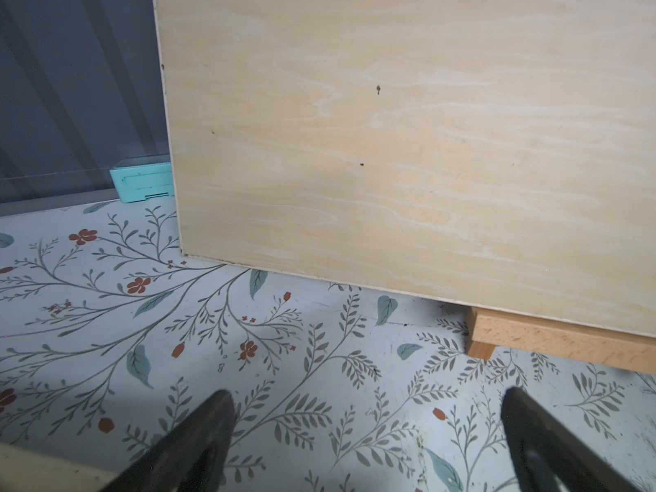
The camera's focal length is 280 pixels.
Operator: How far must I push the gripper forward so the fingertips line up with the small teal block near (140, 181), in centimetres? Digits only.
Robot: 19.9
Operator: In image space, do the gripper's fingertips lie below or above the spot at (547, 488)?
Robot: above
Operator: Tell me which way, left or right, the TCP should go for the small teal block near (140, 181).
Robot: left
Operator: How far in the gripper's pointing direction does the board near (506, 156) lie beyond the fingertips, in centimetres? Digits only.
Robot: 12.1
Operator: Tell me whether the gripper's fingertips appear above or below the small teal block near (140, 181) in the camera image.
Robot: below
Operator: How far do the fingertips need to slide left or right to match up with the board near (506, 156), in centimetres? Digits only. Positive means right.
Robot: 9.1
